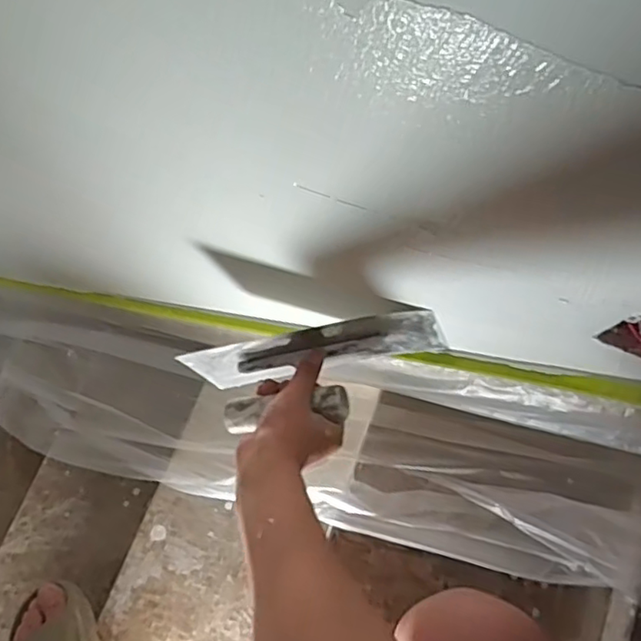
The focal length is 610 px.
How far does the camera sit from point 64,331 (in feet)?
4.110

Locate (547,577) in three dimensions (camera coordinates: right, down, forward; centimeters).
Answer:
(19.6, 22.2, 54.7)

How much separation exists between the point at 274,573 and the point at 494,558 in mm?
255

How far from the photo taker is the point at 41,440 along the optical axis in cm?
105.5

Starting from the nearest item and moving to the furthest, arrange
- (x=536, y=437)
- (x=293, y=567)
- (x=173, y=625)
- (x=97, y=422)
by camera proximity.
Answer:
1. (x=293, y=567)
2. (x=536, y=437)
3. (x=173, y=625)
4. (x=97, y=422)

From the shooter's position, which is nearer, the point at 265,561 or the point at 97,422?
the point at 265,561

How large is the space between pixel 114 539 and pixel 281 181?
0.669 meters

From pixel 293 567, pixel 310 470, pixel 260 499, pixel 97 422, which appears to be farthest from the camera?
pixel 97 422

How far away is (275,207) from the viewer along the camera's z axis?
42.67 inches

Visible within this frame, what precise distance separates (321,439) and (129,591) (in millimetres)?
448

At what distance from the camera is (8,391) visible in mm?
1193

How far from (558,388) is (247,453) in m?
0.268

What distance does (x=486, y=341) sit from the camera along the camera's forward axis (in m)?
0.557

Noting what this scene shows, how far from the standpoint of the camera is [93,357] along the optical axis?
3.565 ft

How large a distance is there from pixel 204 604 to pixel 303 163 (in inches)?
27.77

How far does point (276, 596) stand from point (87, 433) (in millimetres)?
695

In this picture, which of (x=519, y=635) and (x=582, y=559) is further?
(x=582, y=559)

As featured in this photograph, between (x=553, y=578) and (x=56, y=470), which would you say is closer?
(x=553, y=578)

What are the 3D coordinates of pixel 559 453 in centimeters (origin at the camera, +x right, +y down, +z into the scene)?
(22.8, 12.7, 60.0)

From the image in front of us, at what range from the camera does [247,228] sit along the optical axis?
110.5 centimetres

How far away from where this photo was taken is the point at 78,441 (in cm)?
100.7

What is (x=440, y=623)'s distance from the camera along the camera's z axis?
43.7cm

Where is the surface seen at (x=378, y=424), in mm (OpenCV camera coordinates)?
(65, 117, 702)
